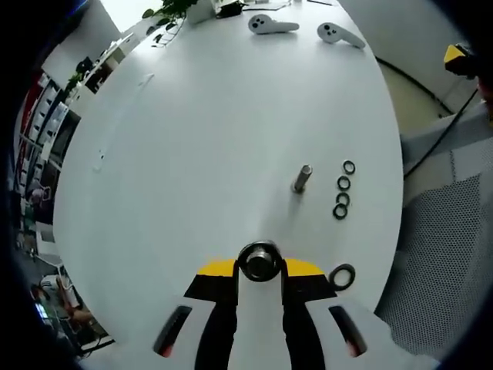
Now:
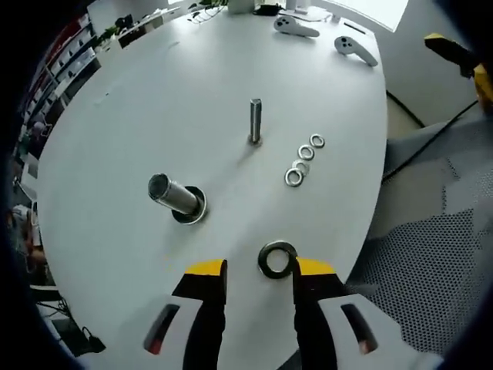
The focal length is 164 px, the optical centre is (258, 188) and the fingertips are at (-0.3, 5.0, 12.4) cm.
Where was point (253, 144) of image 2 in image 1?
[297, 192]
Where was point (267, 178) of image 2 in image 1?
[319, 217]
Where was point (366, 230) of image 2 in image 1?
[398, 229]
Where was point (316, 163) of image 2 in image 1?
[353, 190]
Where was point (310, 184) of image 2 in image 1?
[355, 212]
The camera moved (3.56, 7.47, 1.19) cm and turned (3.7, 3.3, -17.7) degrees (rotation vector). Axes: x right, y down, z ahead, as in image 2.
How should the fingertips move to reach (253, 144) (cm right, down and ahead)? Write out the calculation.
Same point in image 1: (297, 192)
Lens distortion: small
Corrected for the turn = (297, 192) rotated by (-3.7, -3.3, 17.7) degrees = (283, 213)
Shift in y = 213 - 144 = 69 px
Pixels from centre = 213 - 188 = 25 px
Depth = (focal length * move down - pixels from centre * move ahead) / shift = (164 * 7.47 - 25 * 1.19) / 69 = (1225.08 - 29.75) / 69 = 1195.33 / 69 = 17.3 cm
Right of the camera = (x - centre x) * depth / focal length = (253 - 258) * 17.3 / 164 = -0.5 cm
Down from the camera = (y - centre y) * depth / focal length = (144 - 188) * 17.3 / 164 = -4.6 cm
Offset = (right, down, depth) - fingertips = (-0.5, -4.6, 17.3) - (-0.3, 5.0, 12.4) = (-0.2, -9.6, 4.9) cm
Between the fingers? no
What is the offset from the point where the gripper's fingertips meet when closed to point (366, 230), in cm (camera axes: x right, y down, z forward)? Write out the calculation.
Same point in image 1: (398, 229)
Lens distortion: too large to triangulate
Depth ≈ 15.0 cm
Right of the camera ≈ 12.1 cm
Down from the camera ≈ 4.8 cm
Offset = (right, down, depth) - fingertips = (12.1, 4.8, 15.0) - (-0.3, 5.0, 12.4) = (12.4, -0.2, 2.6) cm
Between the fingers? no
